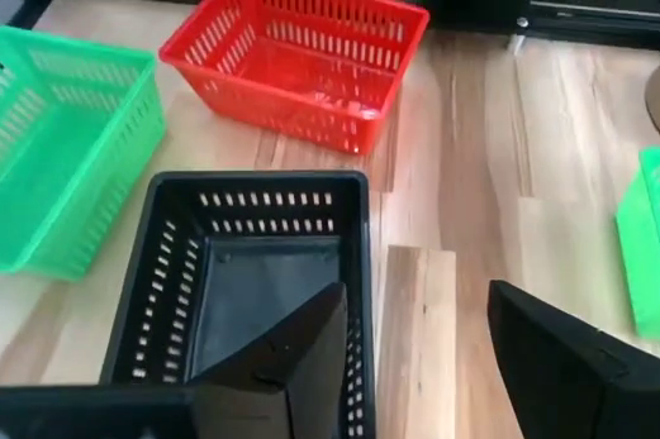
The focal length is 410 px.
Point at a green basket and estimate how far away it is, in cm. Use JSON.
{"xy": [66, 118], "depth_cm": 28.2}
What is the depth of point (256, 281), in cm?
23.4
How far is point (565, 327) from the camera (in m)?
0.076
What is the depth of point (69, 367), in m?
0.213
